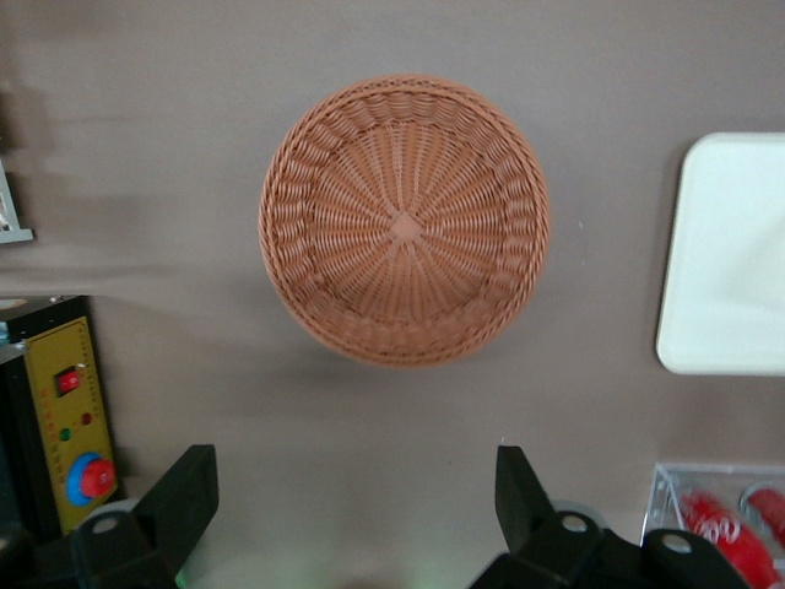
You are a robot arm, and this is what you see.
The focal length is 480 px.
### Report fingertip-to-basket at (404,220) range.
15.0in

